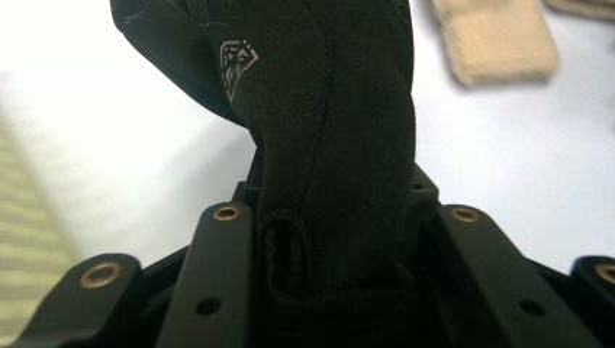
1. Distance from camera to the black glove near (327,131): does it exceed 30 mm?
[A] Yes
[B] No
A
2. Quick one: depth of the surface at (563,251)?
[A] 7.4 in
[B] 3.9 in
A
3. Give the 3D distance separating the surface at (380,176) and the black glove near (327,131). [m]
0.017 m
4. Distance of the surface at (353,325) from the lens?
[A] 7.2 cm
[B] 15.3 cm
A
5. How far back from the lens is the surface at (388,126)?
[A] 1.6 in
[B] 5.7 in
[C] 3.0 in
C
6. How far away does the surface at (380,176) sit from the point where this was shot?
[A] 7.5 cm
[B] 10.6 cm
A
